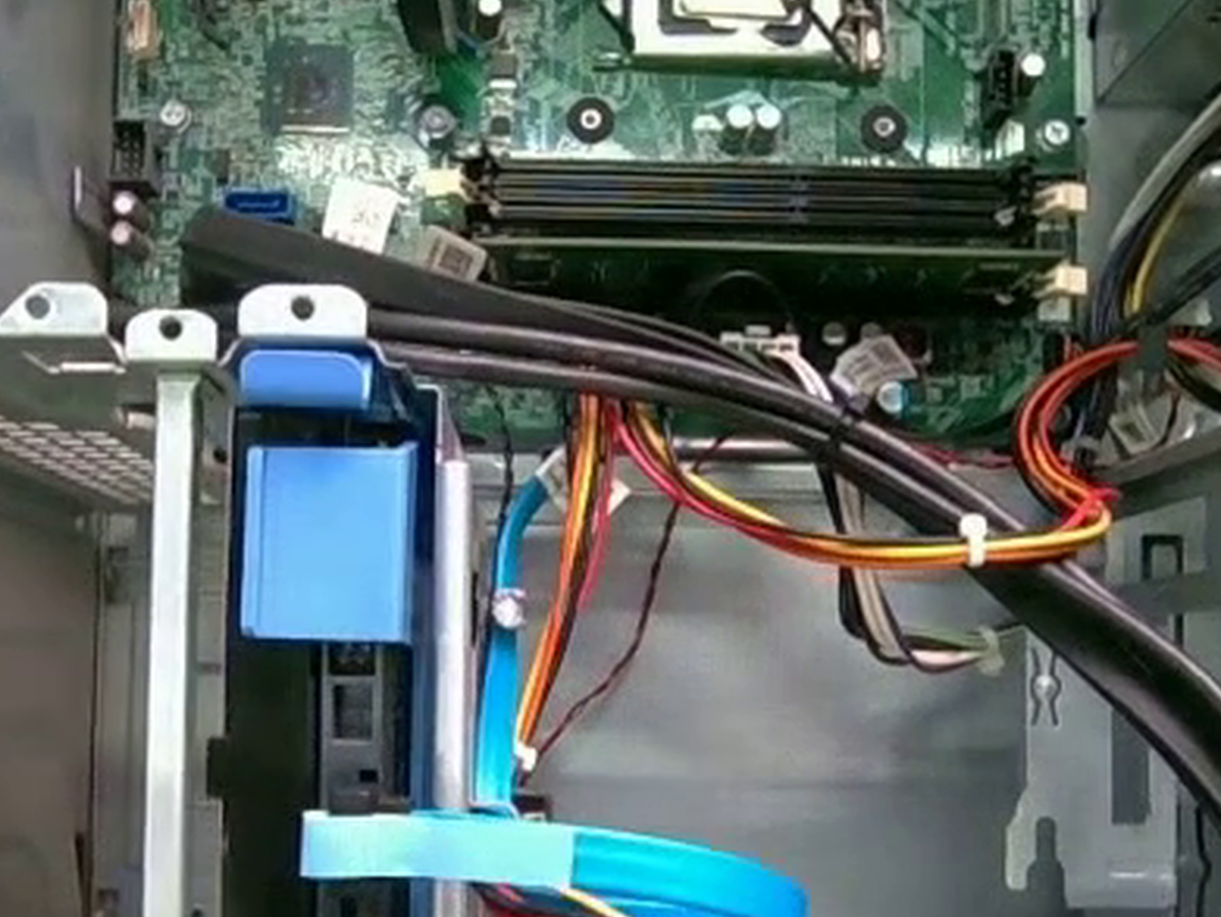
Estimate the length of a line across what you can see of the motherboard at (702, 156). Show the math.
Real size ≈ 24.3 cm
Opposite edges: (117, 156), (1075, 156)
Size in the image = 1075 - 117 = 958 px
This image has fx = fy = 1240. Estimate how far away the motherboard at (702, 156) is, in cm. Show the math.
Depth = focal length * real size / size in the image = 1240 * 24.3 / 958 = 31.5 cm
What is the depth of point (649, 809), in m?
0.323
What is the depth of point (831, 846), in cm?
32.4
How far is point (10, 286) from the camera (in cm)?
25.8
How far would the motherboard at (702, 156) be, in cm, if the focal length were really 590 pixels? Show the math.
Depth = focal length * real size / size in the image = 590 * 24.3 / 958 = 15.0 cm
